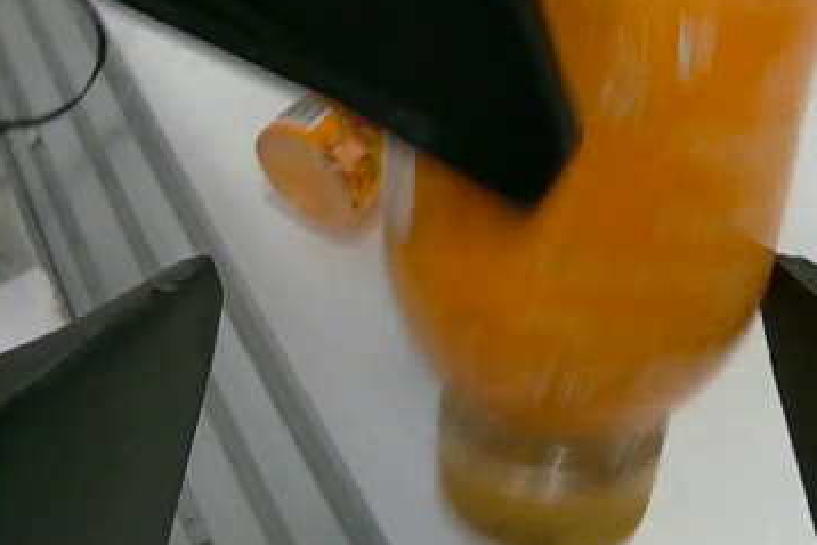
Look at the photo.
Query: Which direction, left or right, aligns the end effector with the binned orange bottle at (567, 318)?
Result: right
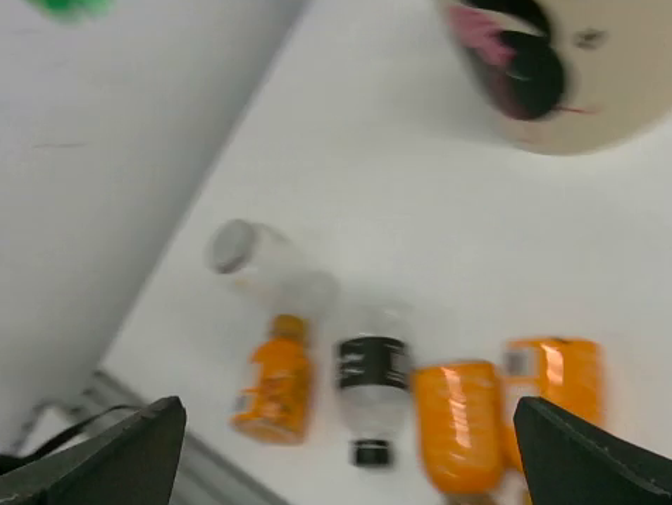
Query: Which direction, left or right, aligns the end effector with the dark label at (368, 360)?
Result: right
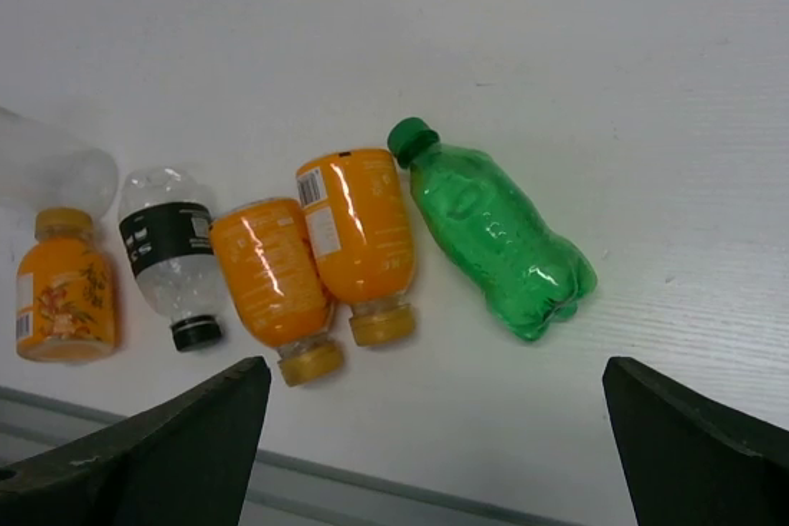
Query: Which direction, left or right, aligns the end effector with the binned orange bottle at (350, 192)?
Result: left
